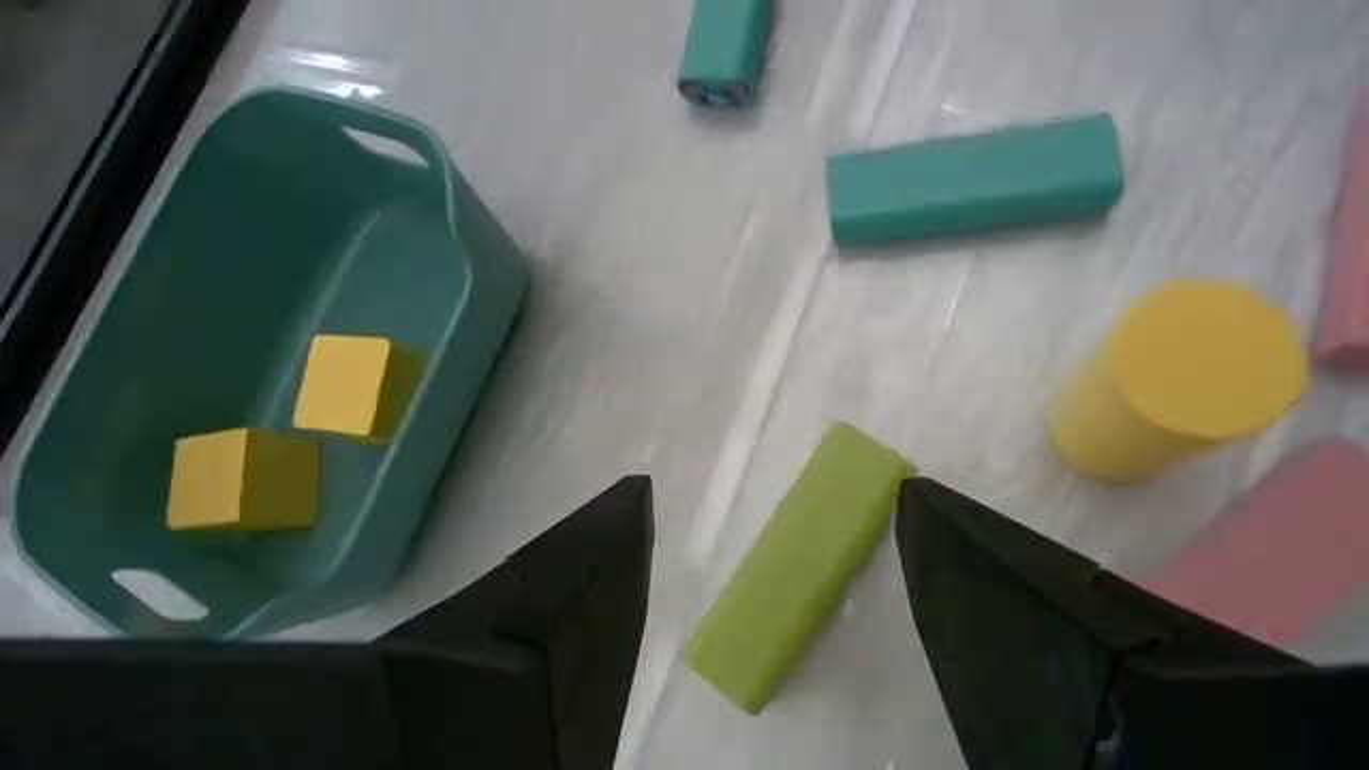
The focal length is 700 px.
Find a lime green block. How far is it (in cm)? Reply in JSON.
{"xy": [828, 522], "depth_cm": 18.0}
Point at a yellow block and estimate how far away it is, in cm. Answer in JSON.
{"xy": [1190, 381], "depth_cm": 12.4}
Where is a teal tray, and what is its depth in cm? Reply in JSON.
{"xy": [326, 232], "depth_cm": 25.5}
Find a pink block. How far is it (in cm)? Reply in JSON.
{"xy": [1271, 567], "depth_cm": 15.2}
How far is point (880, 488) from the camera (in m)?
0.18
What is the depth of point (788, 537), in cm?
18.2
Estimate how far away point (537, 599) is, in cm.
6.7
